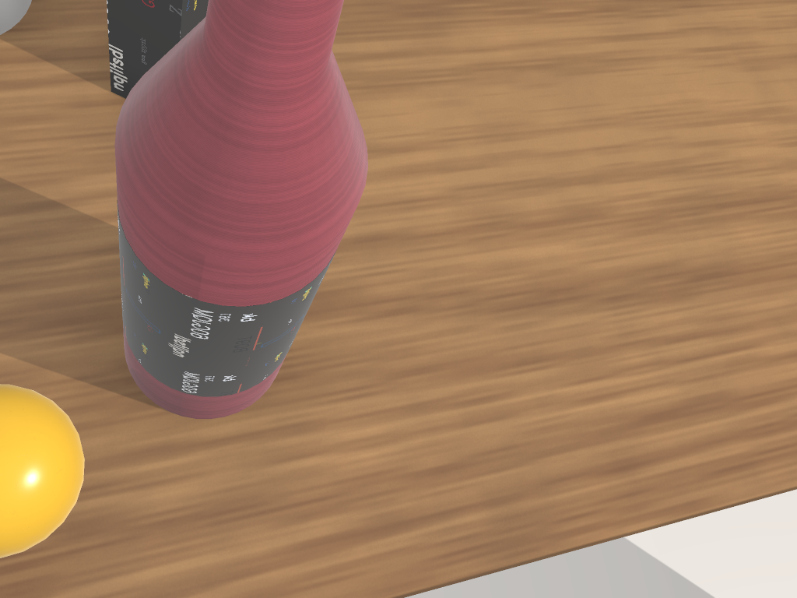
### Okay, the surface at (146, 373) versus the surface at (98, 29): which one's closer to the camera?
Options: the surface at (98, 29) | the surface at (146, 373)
the surface at (146, 373)

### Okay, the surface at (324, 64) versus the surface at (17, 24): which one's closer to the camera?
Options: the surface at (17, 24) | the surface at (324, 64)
the surface at (324, 64)

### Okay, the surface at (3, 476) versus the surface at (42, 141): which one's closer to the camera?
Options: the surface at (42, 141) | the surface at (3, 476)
the surface at (3, 476)

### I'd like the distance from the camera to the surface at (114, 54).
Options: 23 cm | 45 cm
45 cm

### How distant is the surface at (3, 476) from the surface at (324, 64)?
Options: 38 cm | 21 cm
21 cm

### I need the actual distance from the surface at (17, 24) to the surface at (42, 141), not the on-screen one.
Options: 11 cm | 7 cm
7 cm

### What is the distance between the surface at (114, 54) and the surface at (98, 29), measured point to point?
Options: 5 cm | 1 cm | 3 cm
5 cm

